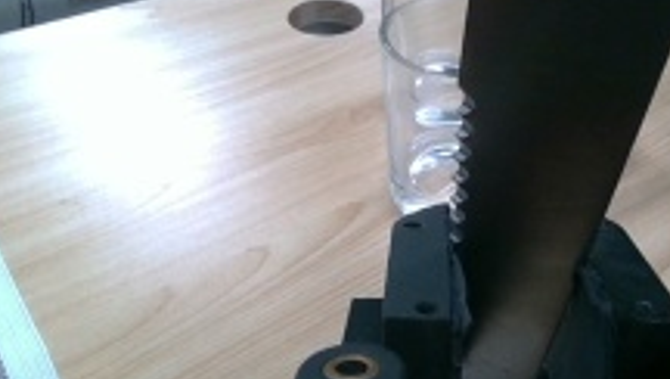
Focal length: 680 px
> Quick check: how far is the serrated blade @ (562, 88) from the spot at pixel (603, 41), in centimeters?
0.7 centimeters
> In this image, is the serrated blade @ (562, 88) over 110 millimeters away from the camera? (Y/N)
N
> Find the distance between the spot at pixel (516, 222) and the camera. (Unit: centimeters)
8.2 centimeters
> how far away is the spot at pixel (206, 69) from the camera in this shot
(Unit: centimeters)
41.2 centimeters
